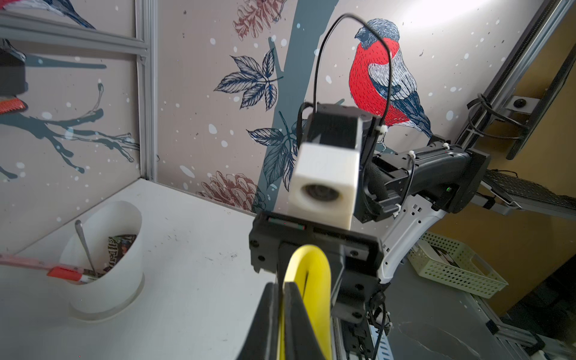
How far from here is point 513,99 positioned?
56.0 centimetres

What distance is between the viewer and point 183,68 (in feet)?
2.121

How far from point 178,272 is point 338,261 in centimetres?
49.4

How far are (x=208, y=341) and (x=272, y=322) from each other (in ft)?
1.458

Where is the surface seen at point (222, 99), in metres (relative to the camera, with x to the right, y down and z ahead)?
(-0.205, -0.238, 0.672)

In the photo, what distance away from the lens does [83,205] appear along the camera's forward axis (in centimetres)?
58.9

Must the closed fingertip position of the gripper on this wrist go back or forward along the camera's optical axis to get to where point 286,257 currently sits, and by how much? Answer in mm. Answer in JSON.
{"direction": "forward", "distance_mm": 47}

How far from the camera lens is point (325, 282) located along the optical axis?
0.113 meters

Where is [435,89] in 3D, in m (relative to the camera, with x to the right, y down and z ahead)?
(0.451, -0.240, 0.602)

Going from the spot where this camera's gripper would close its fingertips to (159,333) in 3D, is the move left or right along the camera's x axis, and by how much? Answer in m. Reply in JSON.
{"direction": "left", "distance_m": 0.239}

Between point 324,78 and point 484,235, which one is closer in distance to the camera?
point 324,78

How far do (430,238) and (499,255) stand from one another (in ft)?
1.073

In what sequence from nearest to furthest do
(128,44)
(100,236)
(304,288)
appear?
1. (304,288)
2. (100,236)
3. (128,44)

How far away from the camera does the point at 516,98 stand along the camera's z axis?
55.4 centimetres

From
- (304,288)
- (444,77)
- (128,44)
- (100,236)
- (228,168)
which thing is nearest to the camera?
(304,288)

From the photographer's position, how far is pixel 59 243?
470 mm

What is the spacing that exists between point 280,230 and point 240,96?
0.597 meters

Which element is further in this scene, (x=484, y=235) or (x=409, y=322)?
(x=484, y=235)

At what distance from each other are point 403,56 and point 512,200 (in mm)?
444

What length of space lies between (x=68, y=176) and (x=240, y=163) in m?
0.469

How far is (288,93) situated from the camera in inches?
25.36

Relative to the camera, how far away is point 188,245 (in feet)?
1.867

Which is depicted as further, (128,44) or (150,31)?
(150,31)

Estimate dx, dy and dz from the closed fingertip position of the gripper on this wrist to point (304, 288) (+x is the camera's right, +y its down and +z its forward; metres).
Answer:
(0.011, 0.010, 0.021)

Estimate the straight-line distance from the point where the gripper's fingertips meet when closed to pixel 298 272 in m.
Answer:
0.022

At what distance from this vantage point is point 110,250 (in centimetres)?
40.3

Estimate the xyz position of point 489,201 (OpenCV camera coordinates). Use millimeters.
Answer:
(682, 80, 668)
